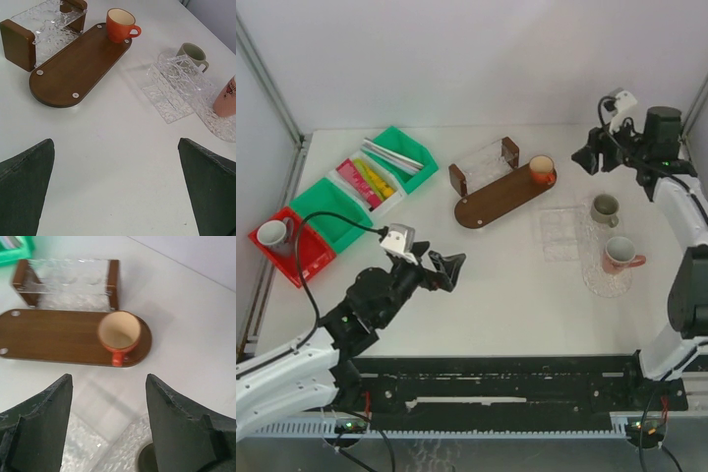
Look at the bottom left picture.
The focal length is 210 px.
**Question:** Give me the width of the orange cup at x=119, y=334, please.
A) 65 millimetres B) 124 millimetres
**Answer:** A

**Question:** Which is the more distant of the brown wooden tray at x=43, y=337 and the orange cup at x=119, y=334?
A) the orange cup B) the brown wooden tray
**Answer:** B

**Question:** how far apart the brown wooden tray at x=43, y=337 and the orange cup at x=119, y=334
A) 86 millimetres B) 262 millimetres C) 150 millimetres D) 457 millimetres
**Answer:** C

